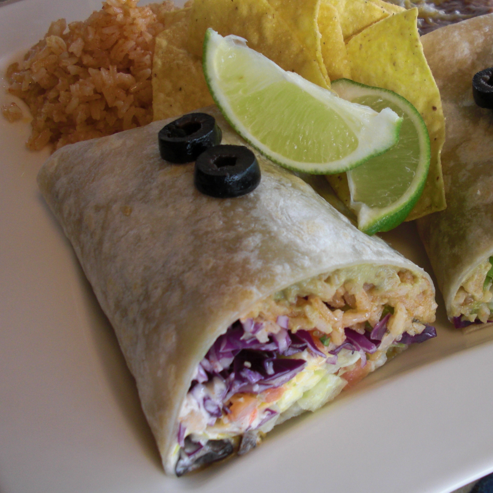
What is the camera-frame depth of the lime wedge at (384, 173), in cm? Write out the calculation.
Edge pixels: (377, 87), (371, 234)
Real size across the view ≈ 4.9 cm
Apparent size = √((377 - 371)² + (234 - 87)²) = 147 px
Focal length ≈ 830 px
Depth = focal length · real size / apparent size = 830 · 4.9 / 147 = 27.7 cm
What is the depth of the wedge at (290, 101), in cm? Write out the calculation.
Edge pixels: (203, 47), (397, 141)
Real size across the view ≈ 6.5 cm
Apparent size = √((397 - 203)² + (141 - 47)²) = 216 px
Depth = focal length · real size / apparent size = 830 · 6.5 / 216 = 25.0 cm
